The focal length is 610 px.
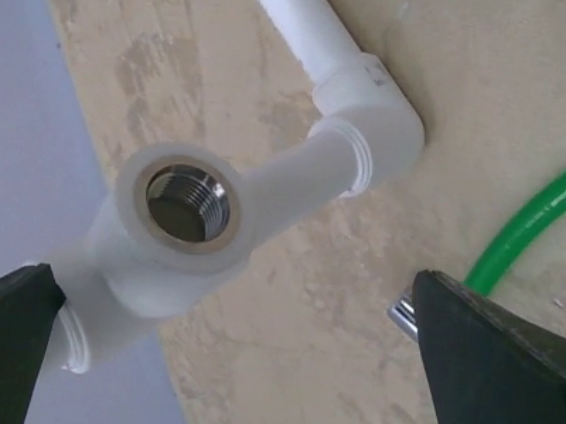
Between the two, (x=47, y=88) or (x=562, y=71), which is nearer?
(x=562, y=71)

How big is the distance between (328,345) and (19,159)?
0.994 feet

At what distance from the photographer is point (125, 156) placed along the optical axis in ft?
1.536

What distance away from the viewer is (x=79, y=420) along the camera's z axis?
54.1 cm

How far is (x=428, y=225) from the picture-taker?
0.285 metres

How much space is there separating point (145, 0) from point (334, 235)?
0.626ft

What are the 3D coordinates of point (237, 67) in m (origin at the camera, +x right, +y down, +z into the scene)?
(-0.026, -0.081, 0.338)

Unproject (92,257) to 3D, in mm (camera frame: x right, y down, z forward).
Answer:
(-47, 11, 149)

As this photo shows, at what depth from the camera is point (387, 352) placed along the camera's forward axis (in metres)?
0.338

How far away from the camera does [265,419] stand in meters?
0.461

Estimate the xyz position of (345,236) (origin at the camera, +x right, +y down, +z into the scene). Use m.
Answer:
(0.033, 0.013, 0.326)

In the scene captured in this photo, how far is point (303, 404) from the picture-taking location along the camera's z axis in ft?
1.369

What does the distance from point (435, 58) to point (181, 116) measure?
0.634ft

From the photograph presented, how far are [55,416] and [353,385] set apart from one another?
0.966ft

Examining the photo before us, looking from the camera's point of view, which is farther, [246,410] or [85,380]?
[85,380]

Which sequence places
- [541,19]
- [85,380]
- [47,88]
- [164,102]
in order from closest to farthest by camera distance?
[541,19] < [164,102] < [47,88] < [85,380]

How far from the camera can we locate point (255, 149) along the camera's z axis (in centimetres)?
35.3

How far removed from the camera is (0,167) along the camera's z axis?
0.485 metres

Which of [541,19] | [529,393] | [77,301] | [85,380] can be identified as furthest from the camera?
[85,380]

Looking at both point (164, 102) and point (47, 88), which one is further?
point (47, 88)

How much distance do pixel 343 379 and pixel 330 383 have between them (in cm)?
1.3

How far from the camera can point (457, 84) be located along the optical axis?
0.247 meters

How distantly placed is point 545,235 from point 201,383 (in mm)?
349
